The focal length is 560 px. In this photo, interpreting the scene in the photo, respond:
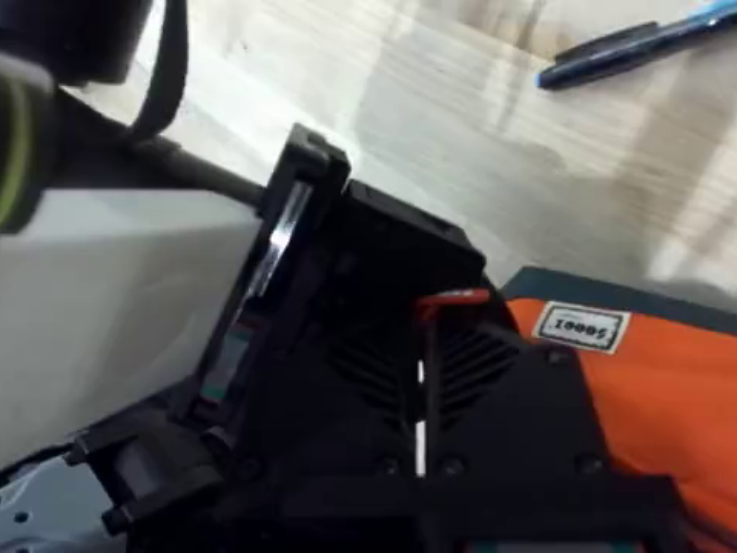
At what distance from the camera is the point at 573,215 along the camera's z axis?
0.894ft

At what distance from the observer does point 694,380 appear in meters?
0.19

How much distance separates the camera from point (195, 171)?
18.6 centimetres

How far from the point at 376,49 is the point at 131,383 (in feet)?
0.85

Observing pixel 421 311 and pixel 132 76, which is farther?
pixel 132 76

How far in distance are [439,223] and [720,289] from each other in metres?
0.13

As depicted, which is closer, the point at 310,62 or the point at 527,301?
the point at 527,301

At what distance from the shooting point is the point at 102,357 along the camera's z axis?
131 mm

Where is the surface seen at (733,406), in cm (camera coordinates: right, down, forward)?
(12.1, 4.3, 17.8)

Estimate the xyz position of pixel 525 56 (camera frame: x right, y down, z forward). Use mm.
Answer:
(79, -111, 277)

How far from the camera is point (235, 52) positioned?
427 mm

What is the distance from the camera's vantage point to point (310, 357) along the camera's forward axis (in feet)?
0.55

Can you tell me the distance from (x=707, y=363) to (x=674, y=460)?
0.147 feet

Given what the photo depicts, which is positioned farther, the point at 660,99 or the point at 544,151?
the point at 544,151

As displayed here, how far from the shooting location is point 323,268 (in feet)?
0.59

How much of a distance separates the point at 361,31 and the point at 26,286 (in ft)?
0.96

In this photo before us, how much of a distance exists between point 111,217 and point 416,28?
0.826 ft

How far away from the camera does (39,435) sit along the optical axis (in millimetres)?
126

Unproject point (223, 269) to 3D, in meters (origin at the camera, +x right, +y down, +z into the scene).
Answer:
(-0.040, -0.002, 0.162)

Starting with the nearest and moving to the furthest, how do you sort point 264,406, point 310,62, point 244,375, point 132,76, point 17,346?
point 17,346
point 264,406
point 244,375
point 310,62
point 132,76

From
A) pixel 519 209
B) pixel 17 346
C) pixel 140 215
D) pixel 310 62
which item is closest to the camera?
pixel 17 346

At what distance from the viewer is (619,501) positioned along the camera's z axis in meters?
0.11

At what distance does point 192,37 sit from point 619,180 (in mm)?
360
